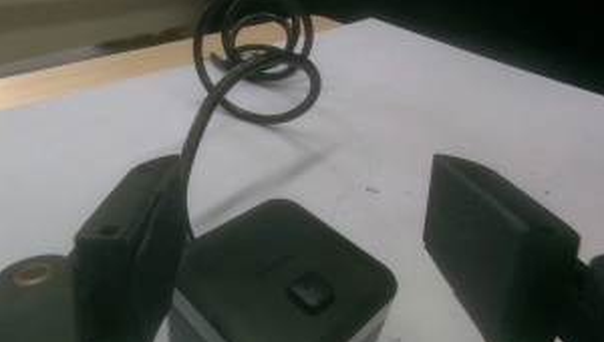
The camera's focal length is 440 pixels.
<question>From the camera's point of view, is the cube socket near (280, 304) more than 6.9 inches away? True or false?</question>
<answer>False</answer>
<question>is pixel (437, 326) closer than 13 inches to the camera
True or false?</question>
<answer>True</answer>
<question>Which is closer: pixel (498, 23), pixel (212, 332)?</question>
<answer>pixel (212, 332)</answer>
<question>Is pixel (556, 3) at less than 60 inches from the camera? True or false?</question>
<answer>True</answer>
